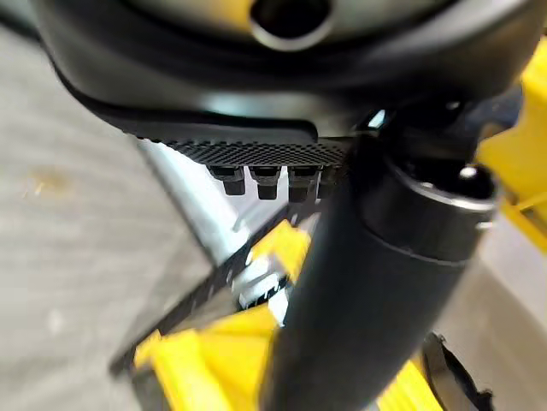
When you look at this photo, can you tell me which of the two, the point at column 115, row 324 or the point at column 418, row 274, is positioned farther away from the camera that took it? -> point at column 115, row 324
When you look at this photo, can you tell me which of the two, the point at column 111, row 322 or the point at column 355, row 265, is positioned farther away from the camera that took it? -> point at column 111, row 322
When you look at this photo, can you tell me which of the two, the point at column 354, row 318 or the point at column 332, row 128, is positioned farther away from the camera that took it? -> point at column 354, row 318
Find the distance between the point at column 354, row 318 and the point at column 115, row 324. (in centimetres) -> 84.4
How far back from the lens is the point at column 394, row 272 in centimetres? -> 7.4
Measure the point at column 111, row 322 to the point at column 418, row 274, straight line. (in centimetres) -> 86.6
